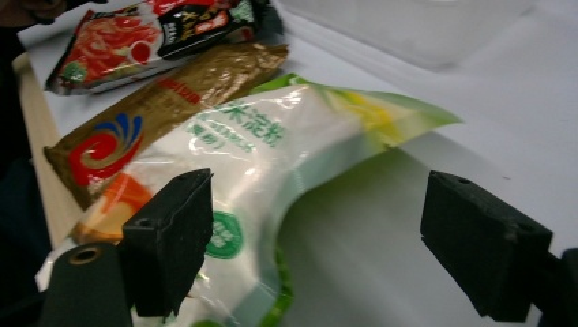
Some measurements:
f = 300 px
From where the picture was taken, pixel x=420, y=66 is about 224 millimeters away.
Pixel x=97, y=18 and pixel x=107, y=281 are 373 millimeters apart.
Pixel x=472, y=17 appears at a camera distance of 188 millimeters.
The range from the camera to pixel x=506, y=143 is 169 millimeters.
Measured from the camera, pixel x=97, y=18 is 326 millimeters away.
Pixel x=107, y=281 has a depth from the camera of 54 millimeters.
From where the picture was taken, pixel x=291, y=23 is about 308 millimeters away.
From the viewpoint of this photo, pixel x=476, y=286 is 73 millimeters away.
